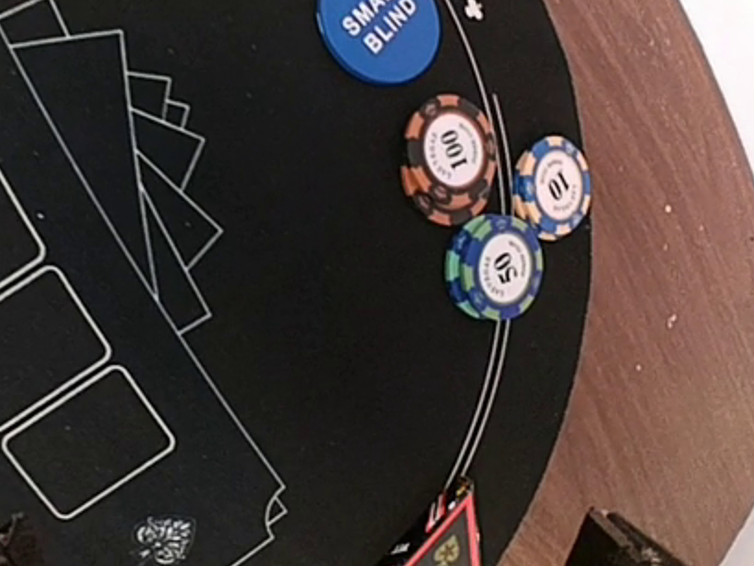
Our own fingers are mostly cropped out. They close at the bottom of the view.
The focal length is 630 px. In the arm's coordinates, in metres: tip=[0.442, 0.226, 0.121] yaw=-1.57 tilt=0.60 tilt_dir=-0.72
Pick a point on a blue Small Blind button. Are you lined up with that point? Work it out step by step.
Blue Small Blind button: at (378, 17)
Where the gripper would land if lowered straight down: (176, 417)
Gap right in the image ≈ 0.070 m
Gap up in the image ≈ 0.132 m
Image right, in the arm's axes = (cos(yaw), sin(yaw)) = (cos(-1.57), sin(-1.57)) = (0.001, -1.000)
Image up, in the arm's axes = (-sin(yaw), cos(yaw)) = (1.000, 0.001)
Move = gap right × image right + gap up × image up = 0.070 × (0.001, -1.000) + 0.132 × (1.000, 0.001) = (0.132, -0.070) m
Goal = tip + move = (0.442, 0.226) + (0.132, -0.070) = (0.574, 0.156) m
Length of the move = √(0.132² + (-0.070)²) = 0.149 m
Lined up (within 0.02 m)? 0.149 ≥ 0.02, so no
